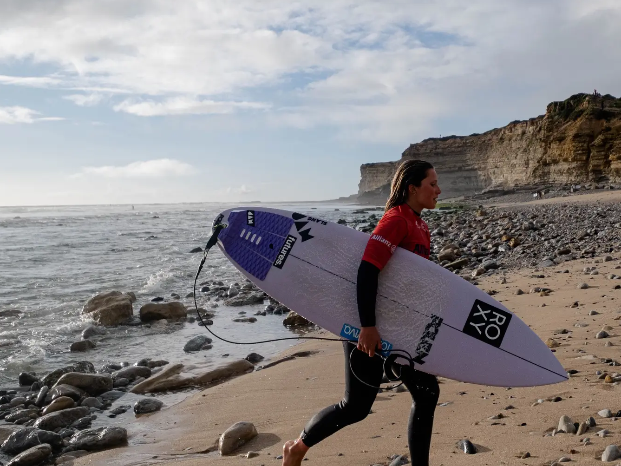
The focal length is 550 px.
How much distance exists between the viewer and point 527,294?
7.10 meters

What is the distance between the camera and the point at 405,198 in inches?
112

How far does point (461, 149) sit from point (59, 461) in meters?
60.0

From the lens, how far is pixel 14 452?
4313 mm

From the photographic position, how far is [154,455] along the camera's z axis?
404cm

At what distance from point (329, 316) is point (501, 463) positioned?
1211 mm

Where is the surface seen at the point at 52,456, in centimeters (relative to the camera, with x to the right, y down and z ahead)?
(-184, 160, 422)

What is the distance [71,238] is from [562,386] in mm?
22988

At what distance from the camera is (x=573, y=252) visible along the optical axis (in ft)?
33.0

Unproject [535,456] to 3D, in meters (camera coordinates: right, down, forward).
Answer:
(1.13, 1.12, 2.75)

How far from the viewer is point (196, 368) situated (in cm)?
620

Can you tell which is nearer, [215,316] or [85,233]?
[215,316]

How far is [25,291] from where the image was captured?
1133 centimetres

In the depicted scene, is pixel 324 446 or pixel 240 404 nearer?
pixel 324 446

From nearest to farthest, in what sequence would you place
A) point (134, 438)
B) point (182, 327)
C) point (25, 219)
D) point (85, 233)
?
point (134, 438) < point (182, 327) < point (85, 233) < point (25, 219)

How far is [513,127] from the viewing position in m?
48.0

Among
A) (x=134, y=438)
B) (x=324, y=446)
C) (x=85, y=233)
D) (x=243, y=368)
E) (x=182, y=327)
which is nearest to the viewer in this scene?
(x=324, y=446)

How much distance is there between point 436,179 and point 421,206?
172 millimetres

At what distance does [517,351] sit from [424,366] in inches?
24.3

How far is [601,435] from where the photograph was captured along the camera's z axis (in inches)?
108

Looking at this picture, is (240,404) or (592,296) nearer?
(240,404)

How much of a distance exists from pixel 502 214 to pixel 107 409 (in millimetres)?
18901

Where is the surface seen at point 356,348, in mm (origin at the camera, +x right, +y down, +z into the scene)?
(236, 581, 2818)
